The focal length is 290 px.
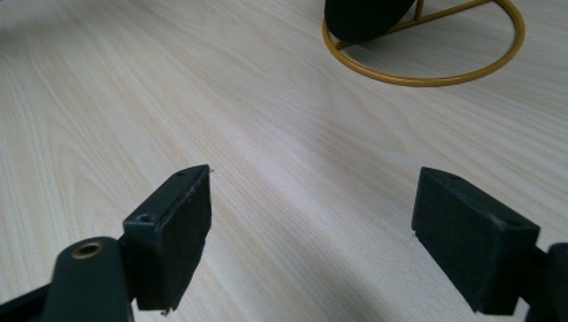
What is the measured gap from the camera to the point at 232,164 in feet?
0.630

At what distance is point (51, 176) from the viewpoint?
0.208 meters

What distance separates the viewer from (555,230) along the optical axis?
14.2 centimetres

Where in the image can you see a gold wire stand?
(429, 82)

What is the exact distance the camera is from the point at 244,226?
0.546 feet

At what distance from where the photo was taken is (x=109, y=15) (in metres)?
0.338

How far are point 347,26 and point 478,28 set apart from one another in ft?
0.388

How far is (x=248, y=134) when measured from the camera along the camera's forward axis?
0.671 feet

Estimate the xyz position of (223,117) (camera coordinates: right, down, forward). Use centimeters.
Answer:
(-4.5, -3.3, 21.7)

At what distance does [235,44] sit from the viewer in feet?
0.879

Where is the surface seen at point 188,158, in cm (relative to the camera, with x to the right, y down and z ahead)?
(-6.5, -0.2, 20.0)

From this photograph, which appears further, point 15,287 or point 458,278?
point 15,287

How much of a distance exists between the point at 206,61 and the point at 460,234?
0.243 m

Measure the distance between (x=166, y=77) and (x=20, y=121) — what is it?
0.130 meters

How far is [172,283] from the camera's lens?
67 mm

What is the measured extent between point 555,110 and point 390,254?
0.475ft

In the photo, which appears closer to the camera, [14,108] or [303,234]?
[303,234]

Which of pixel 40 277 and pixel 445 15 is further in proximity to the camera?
pixel 445 15
